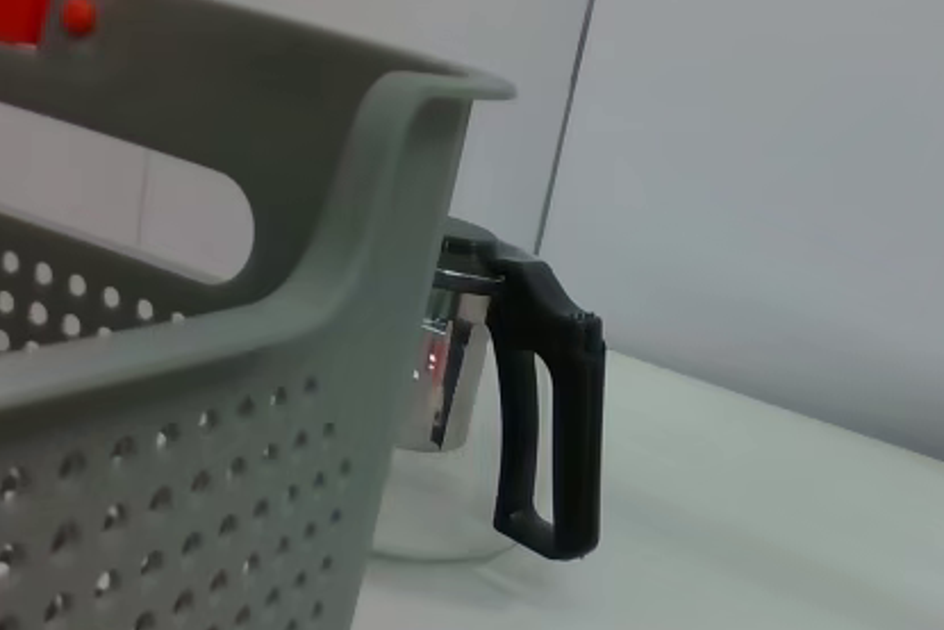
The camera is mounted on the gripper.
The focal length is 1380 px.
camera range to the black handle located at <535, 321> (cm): 48.7
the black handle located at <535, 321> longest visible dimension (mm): 106
